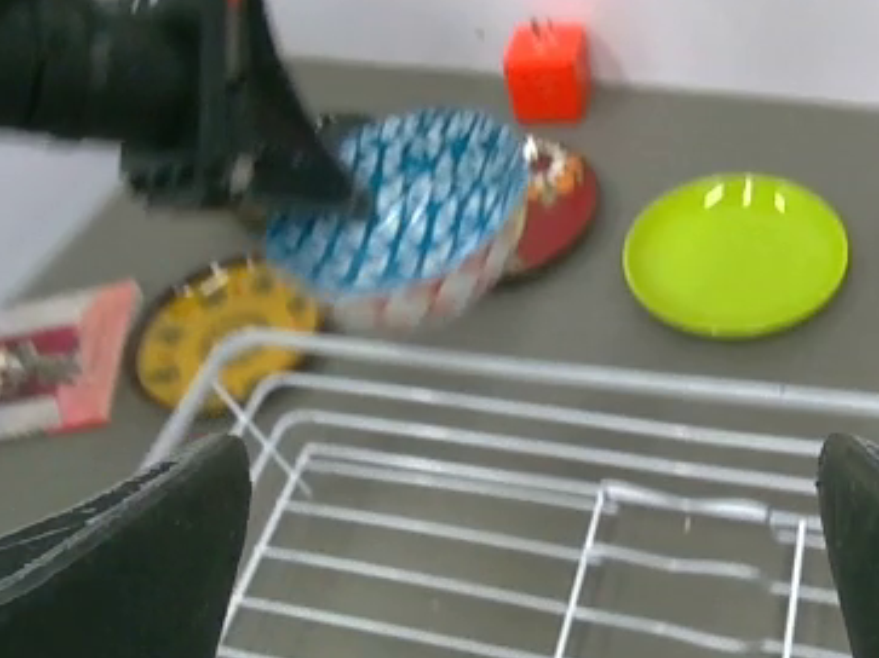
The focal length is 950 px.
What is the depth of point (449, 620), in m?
0.521
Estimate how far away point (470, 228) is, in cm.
41.7
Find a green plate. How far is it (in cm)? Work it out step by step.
Position in the image: (732, 255)
Edge pixels: (623, 256), (846, 256)
Span in pixels = 846 - 623 = 223 px
True span ≈ 15.1 cm
Distance from the camera = focal length × true span / span in pixels = 950 × 15.1 / 223 = 64.3 cm
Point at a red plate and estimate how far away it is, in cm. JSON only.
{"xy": [565, 194], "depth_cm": 73.1}
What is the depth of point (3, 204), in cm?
83.4
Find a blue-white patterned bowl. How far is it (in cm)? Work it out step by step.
Position in the image: (441, 170)
Edge pixels: (324, 304), (504, 124)
Span in pixels = √((504 - 324)² + (304 - 124)²) = 255 px
True span ≈ 11.5 cm
Distance from the camera = focal length × true span / span in pixels = 950 × 11.5 / 255 = 42.8 cm
